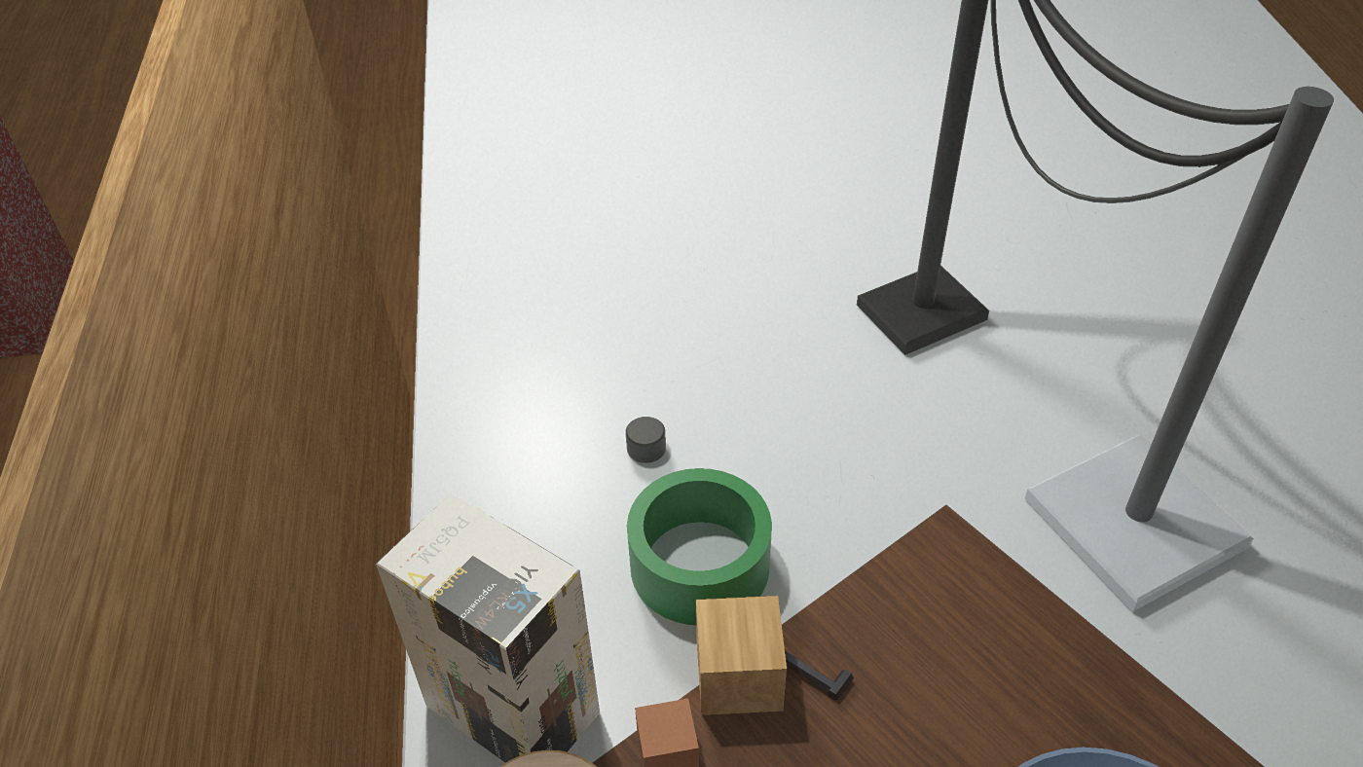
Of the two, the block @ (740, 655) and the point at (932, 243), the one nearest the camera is the block @ (740, 655).
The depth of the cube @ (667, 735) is seventy-two centimetres.
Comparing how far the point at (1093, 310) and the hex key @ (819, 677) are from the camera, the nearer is the hex key @ (819, 677).
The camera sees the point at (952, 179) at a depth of ninety centimetres.
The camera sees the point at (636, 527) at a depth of eighty-one centimetres.
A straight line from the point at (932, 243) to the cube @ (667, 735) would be forty-five centimetres long.
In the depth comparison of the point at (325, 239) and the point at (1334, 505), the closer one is the point at (1334, 505).
